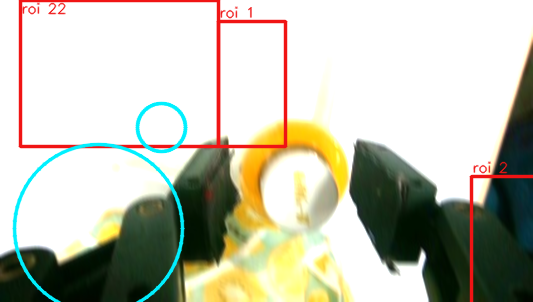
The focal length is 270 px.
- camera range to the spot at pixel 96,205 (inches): 11
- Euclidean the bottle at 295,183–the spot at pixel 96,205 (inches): 11
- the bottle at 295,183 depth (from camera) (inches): 4
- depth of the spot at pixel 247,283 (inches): 8
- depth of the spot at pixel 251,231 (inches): 9
